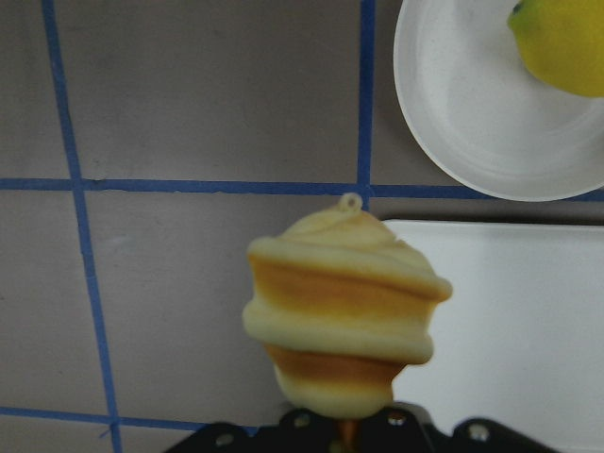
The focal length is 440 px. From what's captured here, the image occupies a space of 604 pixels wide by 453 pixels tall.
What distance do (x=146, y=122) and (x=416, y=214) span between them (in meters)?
0.226

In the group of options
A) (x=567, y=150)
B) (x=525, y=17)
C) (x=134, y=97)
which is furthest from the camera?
(x=134, y=97)

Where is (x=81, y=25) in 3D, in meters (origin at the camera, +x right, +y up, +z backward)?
(-0.168, 0.152, -0.330)

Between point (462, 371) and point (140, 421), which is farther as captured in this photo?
point (140, 421)

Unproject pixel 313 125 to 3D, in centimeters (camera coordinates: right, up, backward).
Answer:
(0.7, 7.7, -33.5)

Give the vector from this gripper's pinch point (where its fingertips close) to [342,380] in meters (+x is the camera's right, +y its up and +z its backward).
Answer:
(-0.002, 0.018, 0.048)

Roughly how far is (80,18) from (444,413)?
0.445m

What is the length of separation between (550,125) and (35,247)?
0.433 meters

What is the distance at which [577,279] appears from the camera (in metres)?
0.348

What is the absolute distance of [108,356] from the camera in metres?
0.417

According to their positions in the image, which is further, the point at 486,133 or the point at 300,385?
the point at 486,133

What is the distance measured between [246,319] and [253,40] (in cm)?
26.1

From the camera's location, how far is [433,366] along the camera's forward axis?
38.3cm

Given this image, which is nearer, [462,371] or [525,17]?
[525,17]

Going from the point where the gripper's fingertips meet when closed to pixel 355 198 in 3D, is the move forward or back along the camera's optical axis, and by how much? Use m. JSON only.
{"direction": "forward", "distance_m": 0.187}

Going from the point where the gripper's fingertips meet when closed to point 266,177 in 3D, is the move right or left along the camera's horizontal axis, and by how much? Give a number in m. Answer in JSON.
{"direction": "left", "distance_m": 0.042}

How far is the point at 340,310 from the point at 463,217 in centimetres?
26.3

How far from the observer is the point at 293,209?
1.168 feet

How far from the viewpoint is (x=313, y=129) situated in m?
0.336

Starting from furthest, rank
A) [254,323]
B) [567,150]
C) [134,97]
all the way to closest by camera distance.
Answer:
[134,97], [567,150], [254,323]

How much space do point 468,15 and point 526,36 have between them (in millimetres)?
47

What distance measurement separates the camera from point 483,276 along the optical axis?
0.355 m

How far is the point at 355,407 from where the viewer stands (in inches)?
4.50

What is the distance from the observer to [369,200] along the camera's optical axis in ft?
1.141

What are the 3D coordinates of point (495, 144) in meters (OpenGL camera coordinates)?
(0.140, 0.060, -0.321)

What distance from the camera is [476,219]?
34.4 cm

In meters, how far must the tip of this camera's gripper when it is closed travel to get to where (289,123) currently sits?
0.224
